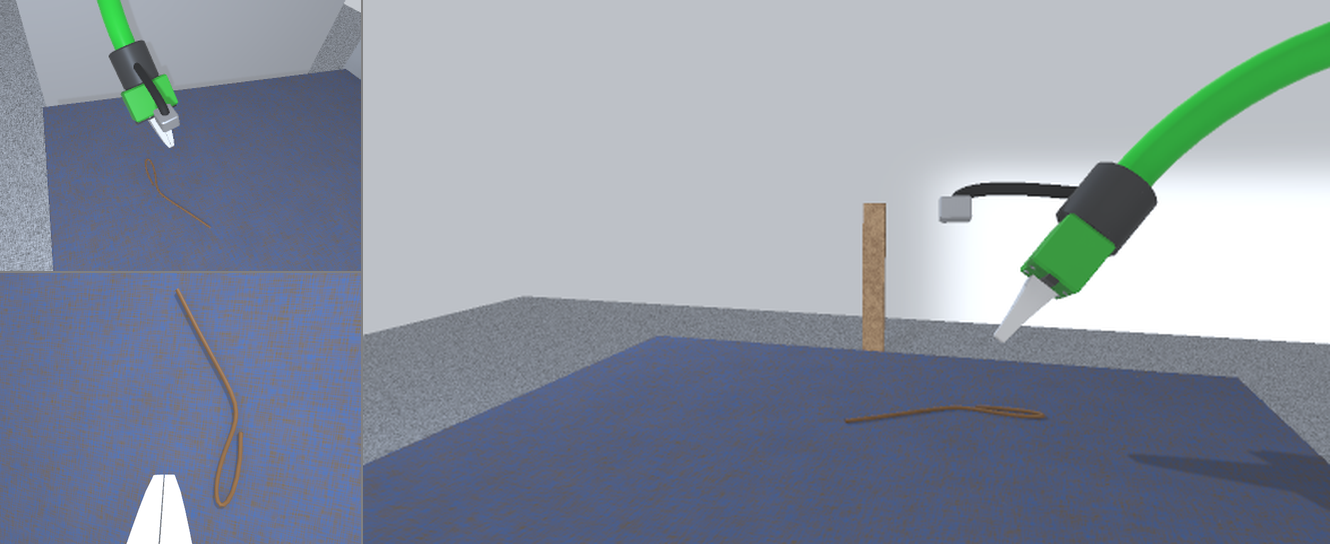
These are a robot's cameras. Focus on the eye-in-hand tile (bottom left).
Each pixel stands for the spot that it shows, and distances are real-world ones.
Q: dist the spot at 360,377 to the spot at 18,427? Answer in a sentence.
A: The spot at 18,427 lies at a distance from the spot at 360,377 of about 14.3 inches.
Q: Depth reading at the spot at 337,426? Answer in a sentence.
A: Looking through the camera, the spot at 337,426 is about 6.9 inches away.
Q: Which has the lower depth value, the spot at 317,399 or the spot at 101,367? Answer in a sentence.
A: Between the spot at 317,399 and the spot at 101,367, the one closer to the camera is the spot at 317,399.
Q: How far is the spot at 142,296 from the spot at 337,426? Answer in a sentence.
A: The direct distance between the spot at 142,296 and the spot at 337,426 works out to 8.5 inches.
